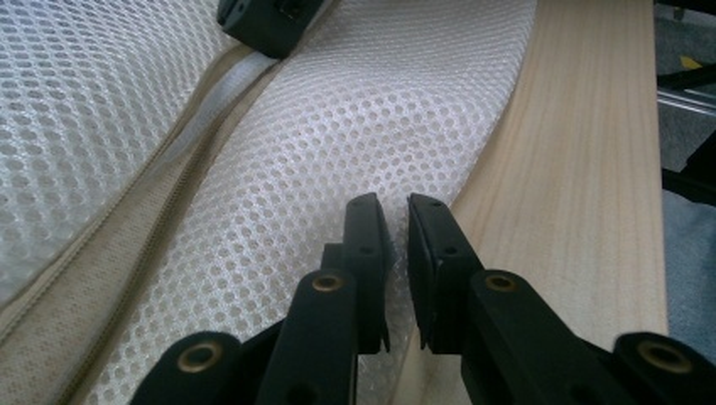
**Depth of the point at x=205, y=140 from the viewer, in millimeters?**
Approximately 123 mm

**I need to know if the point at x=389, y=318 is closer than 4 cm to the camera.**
No

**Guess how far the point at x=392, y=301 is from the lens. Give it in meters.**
Approximately 0.091 m

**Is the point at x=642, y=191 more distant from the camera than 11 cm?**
Yes

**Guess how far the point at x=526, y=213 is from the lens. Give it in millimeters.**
Approximately 136 mm

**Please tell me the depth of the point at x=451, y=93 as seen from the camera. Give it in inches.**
Approximately 4.7 in

